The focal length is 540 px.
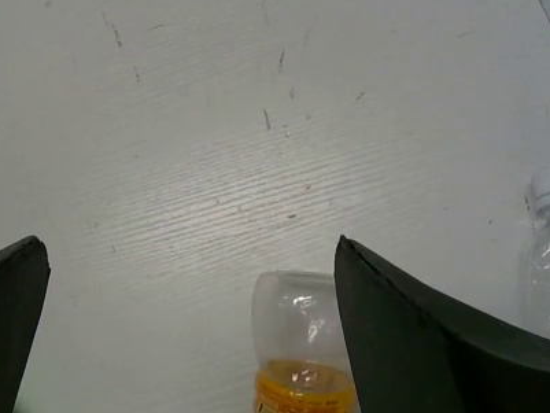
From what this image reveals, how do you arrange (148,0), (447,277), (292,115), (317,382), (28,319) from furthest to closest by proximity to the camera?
1. (148,0)
2. (292,115)
3. (447,277)
4. (317,382)
5. (28,319)

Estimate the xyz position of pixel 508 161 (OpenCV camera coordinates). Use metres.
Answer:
(0.142, -0.028, 0.347)

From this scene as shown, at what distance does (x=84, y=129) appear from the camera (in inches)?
15.18

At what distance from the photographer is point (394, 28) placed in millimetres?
367

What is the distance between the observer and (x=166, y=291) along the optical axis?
36.2cm

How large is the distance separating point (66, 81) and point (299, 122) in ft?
0.594

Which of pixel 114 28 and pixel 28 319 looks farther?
pixel 114 28

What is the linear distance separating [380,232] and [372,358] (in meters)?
0.235

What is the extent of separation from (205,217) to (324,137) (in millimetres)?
96

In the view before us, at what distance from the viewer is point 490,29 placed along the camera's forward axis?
14.11 inches

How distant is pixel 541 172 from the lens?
1.084 feet

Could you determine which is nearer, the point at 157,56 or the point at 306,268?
the point at 306,268

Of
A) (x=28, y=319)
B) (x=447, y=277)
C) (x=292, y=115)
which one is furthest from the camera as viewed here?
(x=292, y=115)

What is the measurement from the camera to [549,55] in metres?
0.352

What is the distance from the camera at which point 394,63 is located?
364 mm

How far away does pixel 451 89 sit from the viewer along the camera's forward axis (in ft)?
1.170

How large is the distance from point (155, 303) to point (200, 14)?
21.0cm

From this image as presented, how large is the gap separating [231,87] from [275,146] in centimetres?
5.4

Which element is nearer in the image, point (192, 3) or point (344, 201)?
point (344, 201)

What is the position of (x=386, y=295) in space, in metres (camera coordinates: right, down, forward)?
(0.022, 0.018, 0.110)

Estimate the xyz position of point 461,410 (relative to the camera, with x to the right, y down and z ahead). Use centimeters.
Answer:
(2.6, 2.8, 7.8)

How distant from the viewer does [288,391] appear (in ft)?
0.983

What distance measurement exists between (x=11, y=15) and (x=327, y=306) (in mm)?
331
